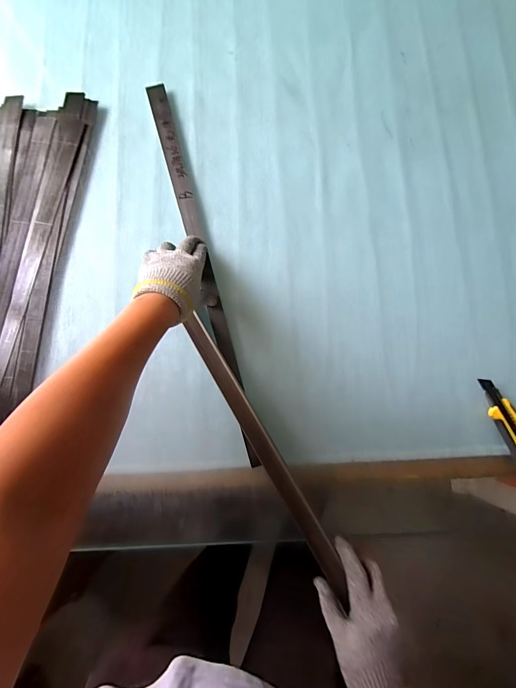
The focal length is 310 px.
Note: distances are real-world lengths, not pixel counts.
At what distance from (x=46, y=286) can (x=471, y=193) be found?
0.71 m

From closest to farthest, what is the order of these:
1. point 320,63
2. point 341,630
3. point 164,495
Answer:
point 341,630
point 164,495
point 320,63

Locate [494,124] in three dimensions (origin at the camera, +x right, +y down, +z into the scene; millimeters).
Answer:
(432, -401, 574)

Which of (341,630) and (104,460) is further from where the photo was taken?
(341,630)

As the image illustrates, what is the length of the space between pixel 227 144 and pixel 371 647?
706 mm

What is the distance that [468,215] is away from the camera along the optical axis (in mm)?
531

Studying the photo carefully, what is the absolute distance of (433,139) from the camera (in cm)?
55.4

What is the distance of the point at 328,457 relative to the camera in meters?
0.45

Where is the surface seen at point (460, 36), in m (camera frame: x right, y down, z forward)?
(0.386, -0.589, 0.602)

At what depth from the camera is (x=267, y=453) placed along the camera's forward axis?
16.76 inches

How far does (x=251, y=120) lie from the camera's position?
552mm

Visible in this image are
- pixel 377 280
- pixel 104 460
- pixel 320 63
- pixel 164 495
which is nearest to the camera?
pixel 104 460

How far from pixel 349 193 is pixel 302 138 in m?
0.13

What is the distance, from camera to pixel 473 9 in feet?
2.01

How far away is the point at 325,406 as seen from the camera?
1.529 feet

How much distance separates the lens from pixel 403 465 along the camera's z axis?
0.44 meters

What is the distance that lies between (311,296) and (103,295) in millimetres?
319

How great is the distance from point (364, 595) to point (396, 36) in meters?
0.90

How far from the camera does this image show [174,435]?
45.0 cm

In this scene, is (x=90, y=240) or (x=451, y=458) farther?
(x=90, y=240)

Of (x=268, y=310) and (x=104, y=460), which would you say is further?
(x=268, y=310)

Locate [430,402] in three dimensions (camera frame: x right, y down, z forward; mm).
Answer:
(257, 87, 469)

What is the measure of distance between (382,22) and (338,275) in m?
0.52
